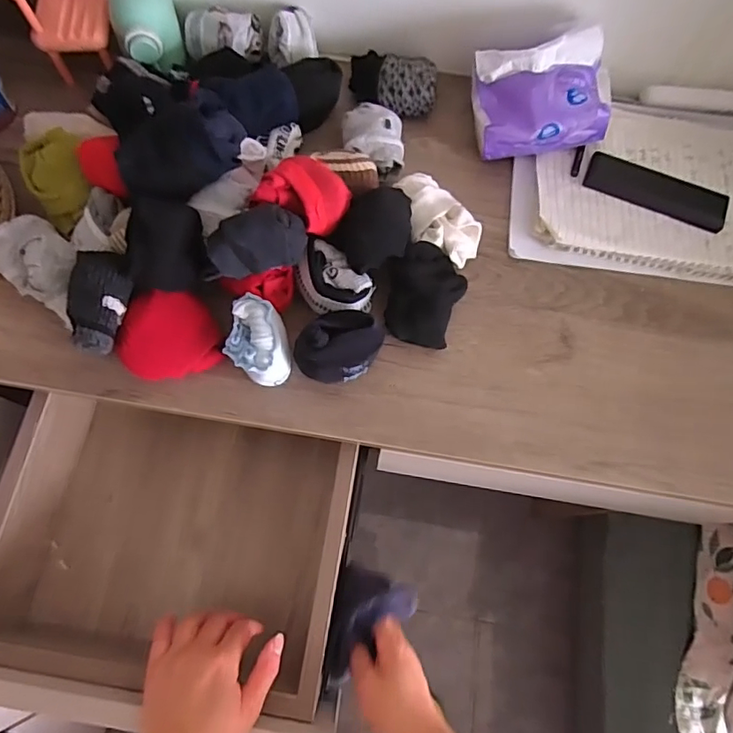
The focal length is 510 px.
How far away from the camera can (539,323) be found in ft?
1.604

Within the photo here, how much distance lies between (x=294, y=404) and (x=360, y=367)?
0.072 metres

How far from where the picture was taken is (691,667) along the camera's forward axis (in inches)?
22.88

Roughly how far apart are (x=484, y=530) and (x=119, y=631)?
0.790 m

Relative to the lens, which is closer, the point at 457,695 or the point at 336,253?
the point at 336,253

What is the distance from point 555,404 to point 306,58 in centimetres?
42.4

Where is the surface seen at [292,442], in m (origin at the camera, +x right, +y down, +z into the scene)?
(-0.083, 0.085, 0.577)

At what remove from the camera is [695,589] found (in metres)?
0.606

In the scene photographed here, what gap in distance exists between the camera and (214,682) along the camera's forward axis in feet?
1.287

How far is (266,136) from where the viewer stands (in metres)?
0.495

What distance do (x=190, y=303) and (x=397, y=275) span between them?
7.15 inches

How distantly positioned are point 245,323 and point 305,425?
0.103 m

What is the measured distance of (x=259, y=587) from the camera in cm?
54.5

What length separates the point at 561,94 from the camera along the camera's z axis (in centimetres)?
47.6

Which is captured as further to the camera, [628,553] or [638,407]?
[628,553]

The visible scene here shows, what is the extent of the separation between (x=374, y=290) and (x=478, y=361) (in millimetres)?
117

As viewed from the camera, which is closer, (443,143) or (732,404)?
(732,404)

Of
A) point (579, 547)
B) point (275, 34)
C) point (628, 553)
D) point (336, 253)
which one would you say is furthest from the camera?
point (579, 547)

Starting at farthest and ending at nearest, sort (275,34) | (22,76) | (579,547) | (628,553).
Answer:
(579,547), (628,553), (22,76), (275,34)

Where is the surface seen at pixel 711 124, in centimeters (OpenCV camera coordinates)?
(36.0, -25.3, 53.8)

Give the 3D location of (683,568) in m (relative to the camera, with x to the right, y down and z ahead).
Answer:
(0.387, 0.247, 0.630)

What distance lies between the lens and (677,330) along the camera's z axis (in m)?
0.488

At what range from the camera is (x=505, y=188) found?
0.532 meters
